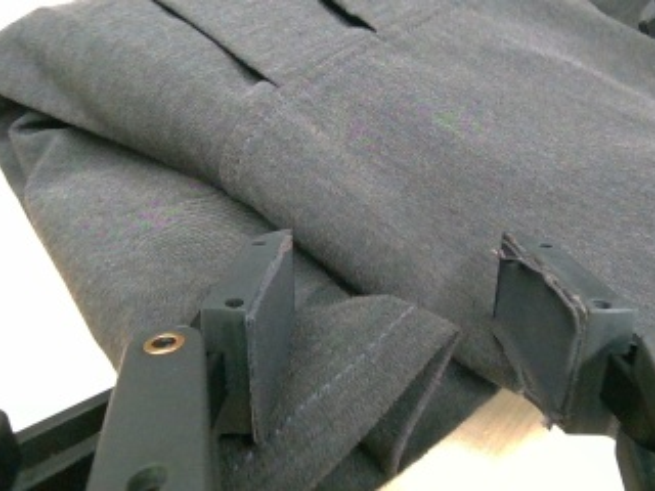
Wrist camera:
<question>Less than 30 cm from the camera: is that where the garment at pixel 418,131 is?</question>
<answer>Yes.</answer>
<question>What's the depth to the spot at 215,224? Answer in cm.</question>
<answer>Looks like 12.5 cm.</answer>
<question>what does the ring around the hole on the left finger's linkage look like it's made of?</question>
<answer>It looks like a brass-coloured metal.</answer>
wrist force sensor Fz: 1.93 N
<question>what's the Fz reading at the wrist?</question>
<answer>Fz at the wrist reads 1.93 N.</answer>
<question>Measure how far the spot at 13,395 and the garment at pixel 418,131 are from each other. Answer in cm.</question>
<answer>Straight line: 14.1 cm.</answer>
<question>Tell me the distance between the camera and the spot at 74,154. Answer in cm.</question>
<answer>14.4 cm from the camera.</answer>
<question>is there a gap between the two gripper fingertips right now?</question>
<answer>Yes, the fingertips are apart.</answer>
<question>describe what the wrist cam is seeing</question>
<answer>A dark grey piece of fabric, apparently a garment with stitched seams, lies folded and rumpled over a pale surface. Two black gripper fingers reach in from the bottom left and right, with an open gap between them. The uncovered areas at the left and bottom right are very bright.</answer>
